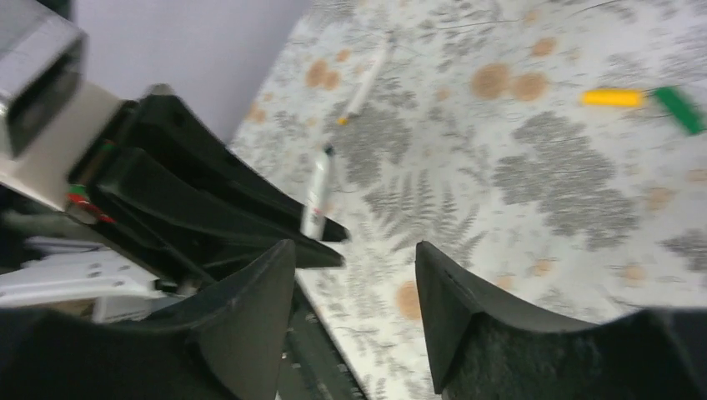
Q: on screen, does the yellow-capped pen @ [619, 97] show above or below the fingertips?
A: In the image, the yellow-capped pen @ [619, 97] is above the fingertips.
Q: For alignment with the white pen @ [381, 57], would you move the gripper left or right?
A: right
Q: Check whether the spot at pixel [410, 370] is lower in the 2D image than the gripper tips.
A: Yes.
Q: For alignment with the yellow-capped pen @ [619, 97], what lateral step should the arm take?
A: Roughly 20.7cm right.
